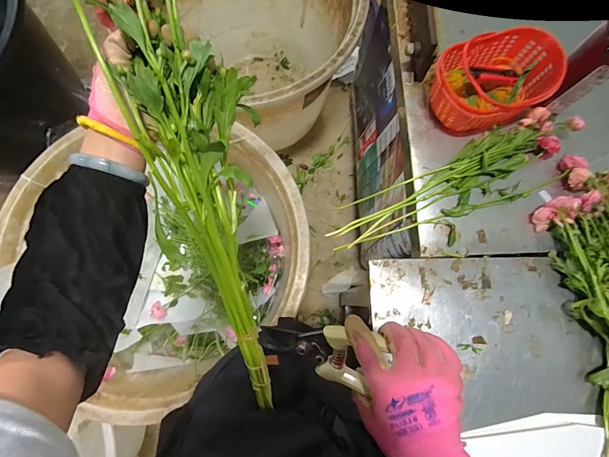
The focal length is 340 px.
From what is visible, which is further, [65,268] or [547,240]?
[547,240]

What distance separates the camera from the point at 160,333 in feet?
3.429

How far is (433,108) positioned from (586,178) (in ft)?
0.927

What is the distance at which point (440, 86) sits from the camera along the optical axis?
579 millimetres

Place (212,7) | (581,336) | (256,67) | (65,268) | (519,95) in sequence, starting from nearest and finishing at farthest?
(65,268) < (581,336) < (519,95) < (212,7) < (256,67)

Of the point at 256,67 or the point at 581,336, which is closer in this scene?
the point at 581,336

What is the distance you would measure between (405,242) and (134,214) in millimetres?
548

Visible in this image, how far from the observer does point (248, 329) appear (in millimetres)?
353

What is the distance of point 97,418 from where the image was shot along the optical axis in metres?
0.719

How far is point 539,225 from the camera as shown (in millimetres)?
593

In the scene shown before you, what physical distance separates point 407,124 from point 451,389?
1.624 feet

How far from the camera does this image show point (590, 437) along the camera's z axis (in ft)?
1.732

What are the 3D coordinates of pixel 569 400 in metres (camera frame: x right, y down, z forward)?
(0.426, 0.277, 0.548)

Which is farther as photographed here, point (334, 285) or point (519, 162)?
point (334, 285)

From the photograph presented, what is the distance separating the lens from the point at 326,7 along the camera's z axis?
1226mm

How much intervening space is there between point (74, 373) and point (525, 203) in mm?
690

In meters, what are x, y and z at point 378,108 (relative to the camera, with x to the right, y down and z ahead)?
(0.229, -0.373, 1.056)

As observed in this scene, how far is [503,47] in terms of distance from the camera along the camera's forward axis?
2.037ft

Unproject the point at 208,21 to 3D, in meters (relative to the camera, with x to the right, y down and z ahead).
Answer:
(-0.382, -0.826, 1.357)

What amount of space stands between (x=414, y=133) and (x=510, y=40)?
8.83 inches

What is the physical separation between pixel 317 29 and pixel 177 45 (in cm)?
125.8

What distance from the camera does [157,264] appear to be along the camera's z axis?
1057 millimetres

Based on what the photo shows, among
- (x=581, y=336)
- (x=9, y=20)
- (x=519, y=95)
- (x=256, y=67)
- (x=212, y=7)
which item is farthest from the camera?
(x=256, y=67)
